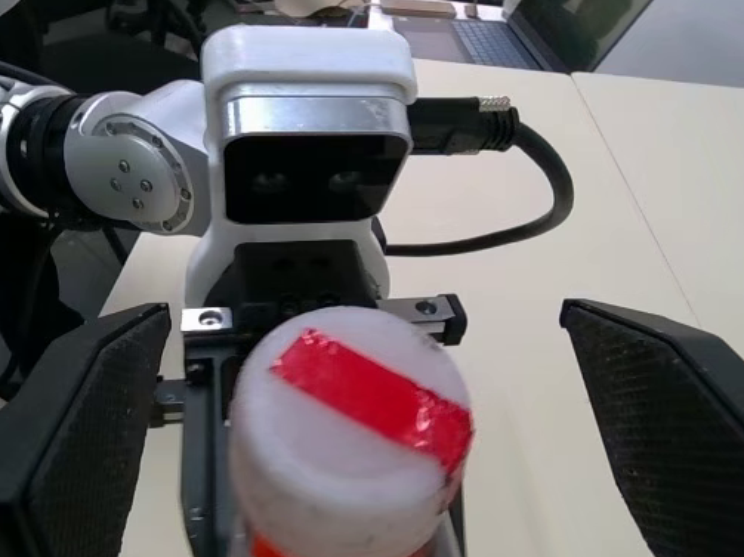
**How far does the camera sit from the bottle located at (354, 427)? Reply in plain English.**
Along the camera's viewing axis, the bottle located at (354, 427) is 8.8 centimeters out.

**Say how far the bottle located at (354, 427) is from the red label strip located at (354, 384). Reply in plain English.**
The distance from the bottle located at (354, 427) to the red label strip located at (354, 384) is 0.7 centimeters.

